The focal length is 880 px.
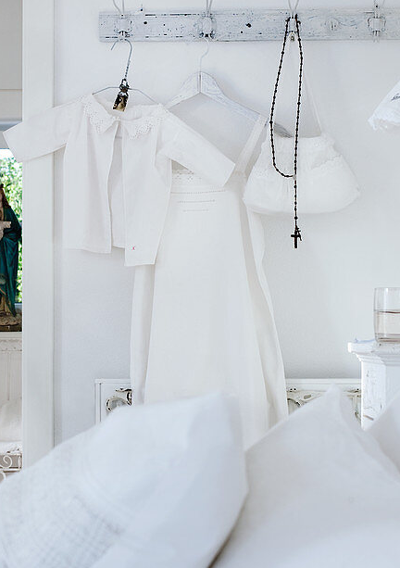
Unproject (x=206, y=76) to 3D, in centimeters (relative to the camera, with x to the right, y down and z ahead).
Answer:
(2, -60, 253)

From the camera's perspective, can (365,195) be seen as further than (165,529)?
Yes

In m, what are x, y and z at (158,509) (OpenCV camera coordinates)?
(-0.03, 0.16, 0.63)

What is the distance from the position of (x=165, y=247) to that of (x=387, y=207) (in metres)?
0.67

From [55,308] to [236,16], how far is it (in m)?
1.01

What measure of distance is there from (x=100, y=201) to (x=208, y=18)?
62 cm

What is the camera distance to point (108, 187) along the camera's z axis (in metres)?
2.53

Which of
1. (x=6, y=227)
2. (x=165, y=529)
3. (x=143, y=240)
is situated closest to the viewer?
(x=165, y=529)

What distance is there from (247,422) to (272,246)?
0.53 meters

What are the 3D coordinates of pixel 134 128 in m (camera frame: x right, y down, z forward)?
(-0.19, -0.45, 2.50)

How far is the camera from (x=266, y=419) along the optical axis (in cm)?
239

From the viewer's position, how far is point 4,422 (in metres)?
3.76

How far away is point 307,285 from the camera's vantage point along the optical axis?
2.58m

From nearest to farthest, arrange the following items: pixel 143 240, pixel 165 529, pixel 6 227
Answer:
pixel 165 529, pixel 143 240, pixel 6 227

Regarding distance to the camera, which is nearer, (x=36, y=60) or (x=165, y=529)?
(x=165, y=529)

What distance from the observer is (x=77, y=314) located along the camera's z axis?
2564mm

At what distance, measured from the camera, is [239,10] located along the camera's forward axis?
2.56 meters

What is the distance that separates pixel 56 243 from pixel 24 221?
11 cm

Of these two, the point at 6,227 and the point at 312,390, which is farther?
the point at 6,227

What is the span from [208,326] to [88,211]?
0.47 meters

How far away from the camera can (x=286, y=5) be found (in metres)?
2.57

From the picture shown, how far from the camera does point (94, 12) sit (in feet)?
8.41

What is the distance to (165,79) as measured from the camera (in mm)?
2575
